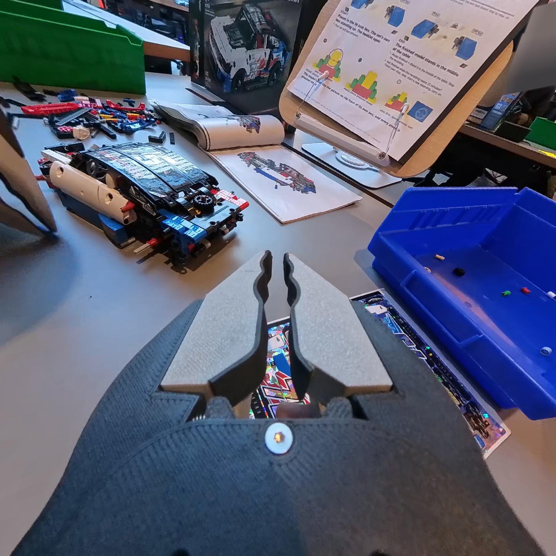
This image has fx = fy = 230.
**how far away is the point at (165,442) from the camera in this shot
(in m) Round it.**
0.05m.

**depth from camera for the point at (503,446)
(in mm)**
185mm.

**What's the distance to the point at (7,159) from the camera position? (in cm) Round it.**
19cm.

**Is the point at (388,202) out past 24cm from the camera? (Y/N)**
Y.

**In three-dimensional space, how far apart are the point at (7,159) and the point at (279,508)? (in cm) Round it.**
31cm.

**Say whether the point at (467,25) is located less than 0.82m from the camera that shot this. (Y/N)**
Y.

